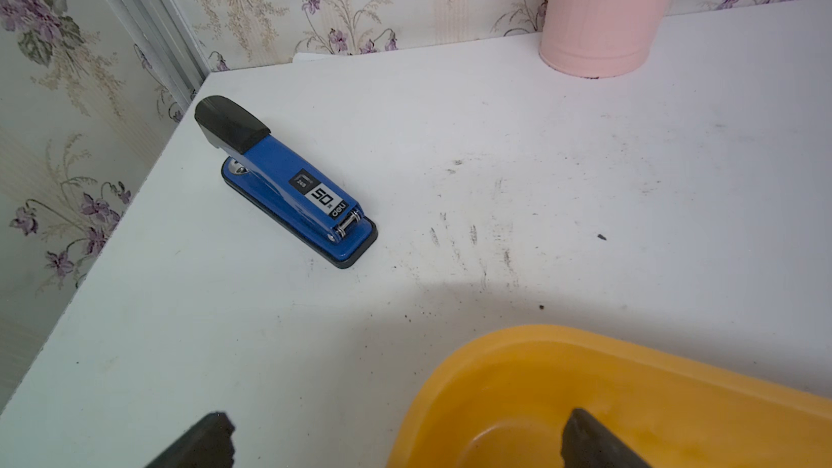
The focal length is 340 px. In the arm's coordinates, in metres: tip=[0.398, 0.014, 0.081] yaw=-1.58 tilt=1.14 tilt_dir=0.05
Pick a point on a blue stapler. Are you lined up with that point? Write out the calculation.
Blue stapler: pixel (286, 186)
Where the gripper would land if lowered vertically: (422, 463)
Offset right in the picture: about -0.072 m
Offset up in the picture: about 0.129 m
Picture right, in the arm's axes = (cos(yaw), sin(yaw)) = (cos(-1.58), sin(-1.58)) = (-0.009, -1.000)
Picture up, in the arm's axes = (-sin(yaw), cos(yaw)) = (1.000, -0.009)
Move = offset right * picture right + offset up * picture up = -0.072 * (-0.009, -1.000) + 0.129 * (1.000, -0.009) = (0.130, 0.071) m
Goal = tip + move = (0.398, 0.014) + (0.130, 0.071) = (0.528, 0.085) m
Distance to move = sqrt(0.130^2 + 0.071^2) = 0.148 m
Lined up (within 0.02 m)? 0.148 >= 0.02, so no
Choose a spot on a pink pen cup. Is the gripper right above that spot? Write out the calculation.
Pink pen cup: pixel (601, 13)
Where the gripper would land if lowered vertically: (422, 463)
Offset right in the picture: about 0.151 m
Offset up in the picture: about 0.257 m
Picture right, in the arm's axes = (cos(yaw), sin(yaw)) = (cos(-1.58), sin(-1.58)) = (-0.009, -1.000)
Picture up, in the arm's axes = (-sin(yaw), cos(yaw)) = (1.000, -0.009)
Move = offset right * picture right + offset up * picture up = 0.151 * (-0.009, -1.000) + 0.257 * (1.000, -0.009) = (0.256, -0.153) m
Goal = tip + move = (0.398, 0.014) + (0.256, -0.153) = (0.654, -0.139) m
Distance to move = sqrt(0.256^2 + (-0.153)^2) = 0.298 m
Lined up (within 0.02 m)? 0.298 >= 0.02, so no
